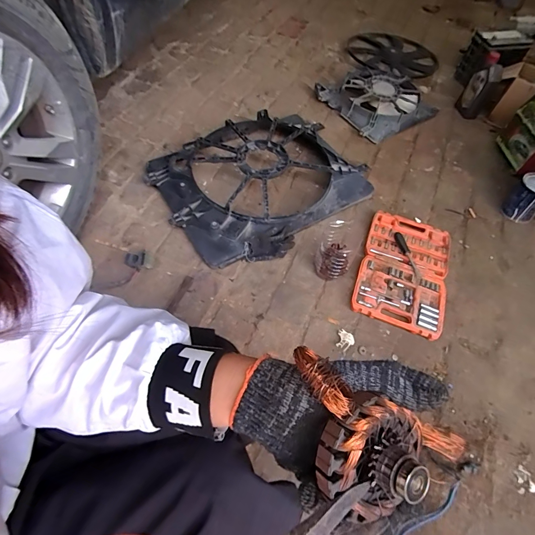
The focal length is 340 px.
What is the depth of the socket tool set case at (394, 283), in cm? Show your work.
Opposite edges: (420, 222), (393, 325)
Physical size ≈ 31.9 cm
Size in the image = √((420 - 393)² + (325 - 222)²) = 106 px
Distance from the camera = focal length · physical size / size in the image = 340 · 31.9 / 106 = 102.3 cm
